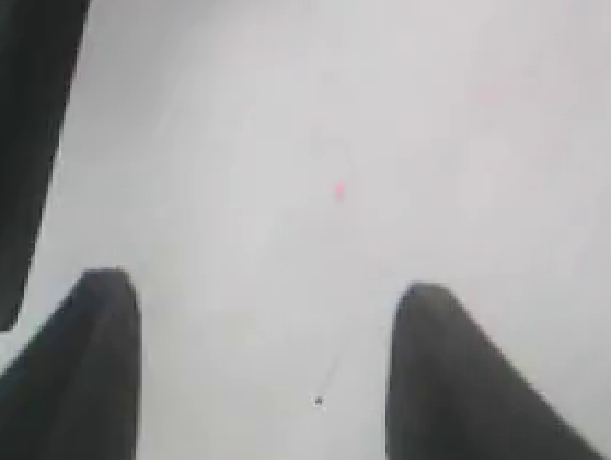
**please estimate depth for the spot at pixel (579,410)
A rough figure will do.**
Around 415 mm

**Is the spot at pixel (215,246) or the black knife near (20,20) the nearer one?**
The black knife near (20,20)

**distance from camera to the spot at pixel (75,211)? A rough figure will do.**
Around 235 mm

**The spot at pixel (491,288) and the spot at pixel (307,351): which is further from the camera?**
The spot at pixel (491,288)

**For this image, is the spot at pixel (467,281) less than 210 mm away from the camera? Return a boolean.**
False

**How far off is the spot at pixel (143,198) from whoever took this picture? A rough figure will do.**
Around 246 mm

